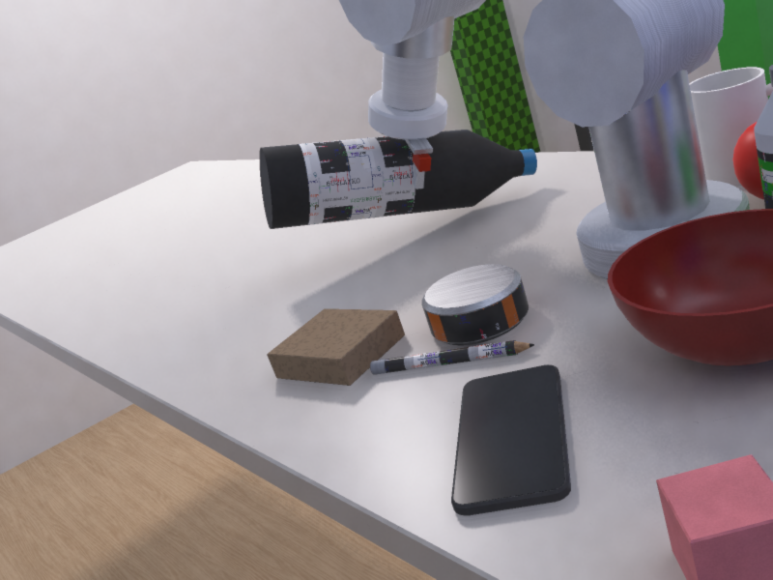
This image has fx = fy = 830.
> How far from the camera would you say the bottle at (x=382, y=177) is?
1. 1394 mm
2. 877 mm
2
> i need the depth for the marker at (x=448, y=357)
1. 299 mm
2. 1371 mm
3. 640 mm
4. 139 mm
3
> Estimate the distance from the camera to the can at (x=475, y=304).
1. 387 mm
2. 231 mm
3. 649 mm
3
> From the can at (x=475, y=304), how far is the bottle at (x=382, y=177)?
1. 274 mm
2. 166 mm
1
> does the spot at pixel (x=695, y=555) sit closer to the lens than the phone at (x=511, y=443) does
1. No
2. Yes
2
